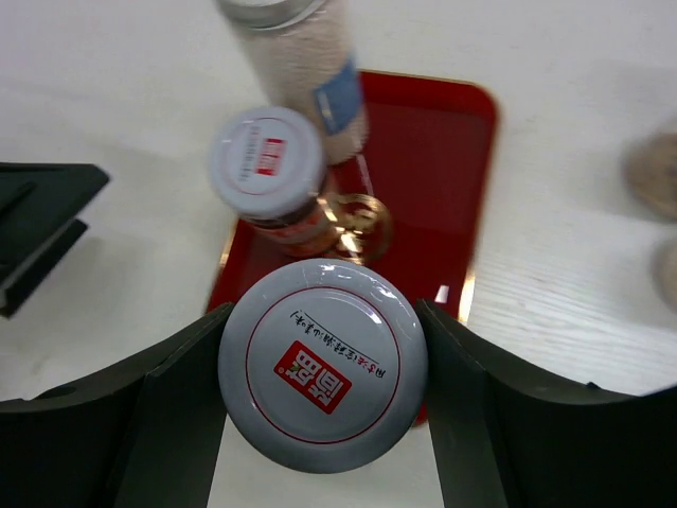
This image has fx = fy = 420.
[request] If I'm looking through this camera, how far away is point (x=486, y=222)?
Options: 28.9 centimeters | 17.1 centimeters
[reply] 28.9 centimeters
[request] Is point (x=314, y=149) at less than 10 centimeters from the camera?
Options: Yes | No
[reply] No
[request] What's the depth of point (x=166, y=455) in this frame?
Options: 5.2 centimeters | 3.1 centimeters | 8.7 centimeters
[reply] 8.7 centimeters
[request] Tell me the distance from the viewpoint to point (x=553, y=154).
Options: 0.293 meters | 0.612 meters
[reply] 0.293 meters
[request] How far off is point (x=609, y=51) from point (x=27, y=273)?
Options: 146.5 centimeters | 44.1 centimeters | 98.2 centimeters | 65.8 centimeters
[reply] 44.1 centimeters
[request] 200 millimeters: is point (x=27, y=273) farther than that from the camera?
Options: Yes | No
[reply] Yes
